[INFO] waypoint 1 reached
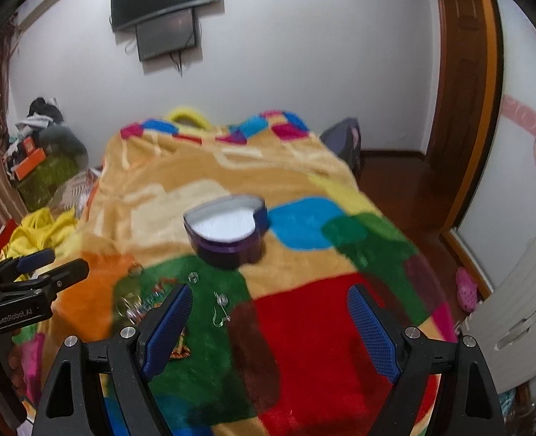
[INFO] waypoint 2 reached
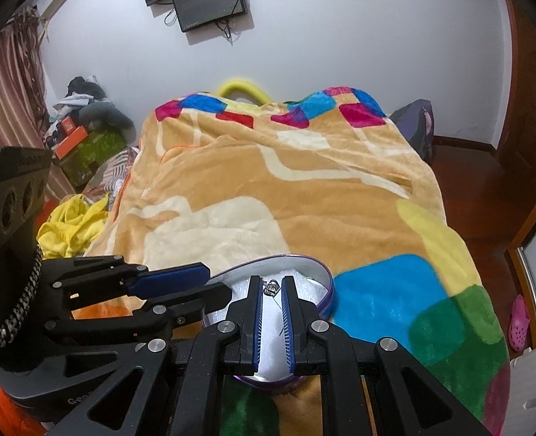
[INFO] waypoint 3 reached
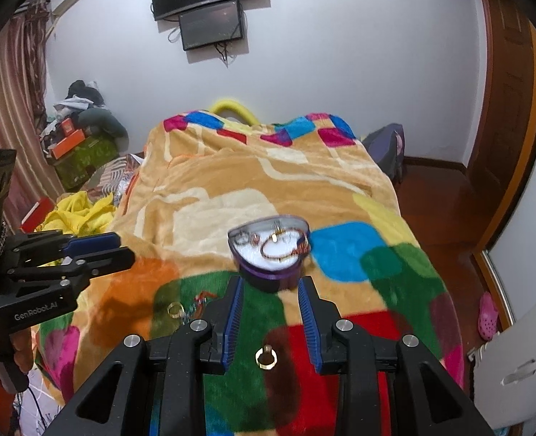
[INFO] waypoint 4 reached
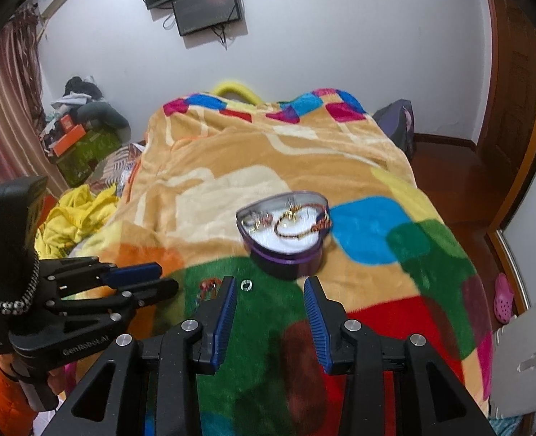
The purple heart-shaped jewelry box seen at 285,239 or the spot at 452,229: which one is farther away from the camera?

The spot at 452,229.

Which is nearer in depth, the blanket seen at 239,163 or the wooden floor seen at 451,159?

The blanket.

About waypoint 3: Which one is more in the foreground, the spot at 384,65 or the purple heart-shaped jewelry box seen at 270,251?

The purple heart-shaped jewelry box seen at 270,251.

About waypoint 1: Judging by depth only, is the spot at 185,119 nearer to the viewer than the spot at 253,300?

No.

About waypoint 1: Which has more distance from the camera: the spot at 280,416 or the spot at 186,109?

The spot at 186,109.

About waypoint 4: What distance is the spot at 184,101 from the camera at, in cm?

63.8 cm.

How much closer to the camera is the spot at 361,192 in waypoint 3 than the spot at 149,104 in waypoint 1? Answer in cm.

80.4 cm.

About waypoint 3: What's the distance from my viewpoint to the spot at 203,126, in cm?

68.4 cm.

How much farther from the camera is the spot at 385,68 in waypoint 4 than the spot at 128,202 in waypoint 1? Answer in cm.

73.2 cm.

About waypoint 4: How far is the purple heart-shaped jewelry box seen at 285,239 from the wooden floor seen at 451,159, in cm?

183.7 cm.

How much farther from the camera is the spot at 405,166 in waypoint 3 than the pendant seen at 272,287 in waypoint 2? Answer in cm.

141.0 cm.

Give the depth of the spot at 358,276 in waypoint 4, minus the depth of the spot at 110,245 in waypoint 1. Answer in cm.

-6.9 cm.

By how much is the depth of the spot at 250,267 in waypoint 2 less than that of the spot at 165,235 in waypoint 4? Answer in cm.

10.1 cm.

